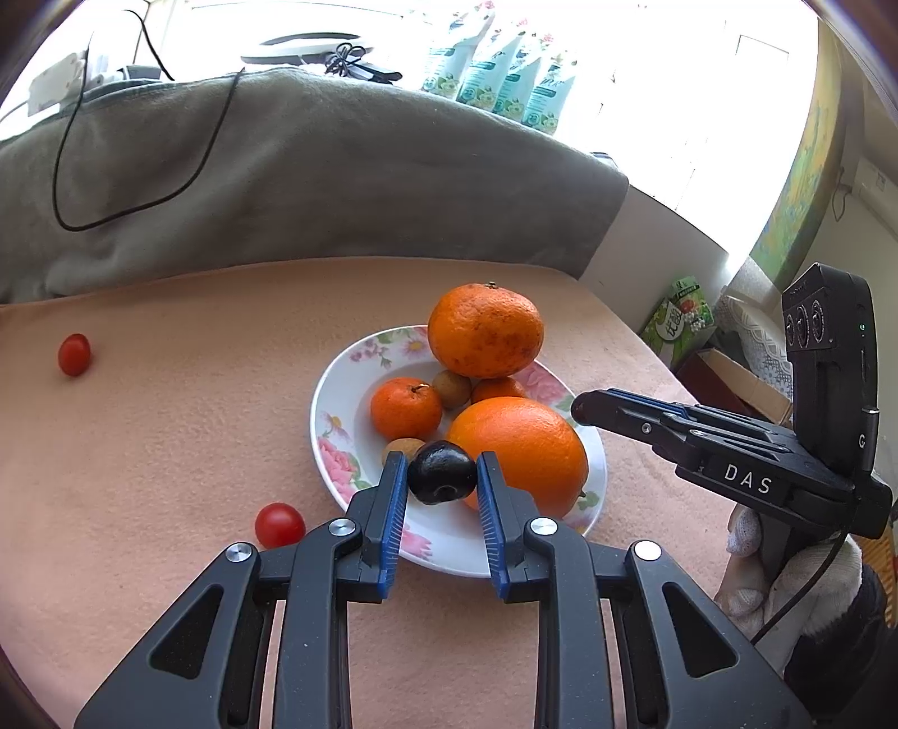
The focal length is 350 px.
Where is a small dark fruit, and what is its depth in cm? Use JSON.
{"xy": [441, 473], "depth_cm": 11.4}
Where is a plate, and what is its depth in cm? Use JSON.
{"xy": [336, 392], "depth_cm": 19.0}
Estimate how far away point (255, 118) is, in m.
0.185
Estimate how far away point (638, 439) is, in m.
0.146
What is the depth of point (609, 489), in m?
0.215
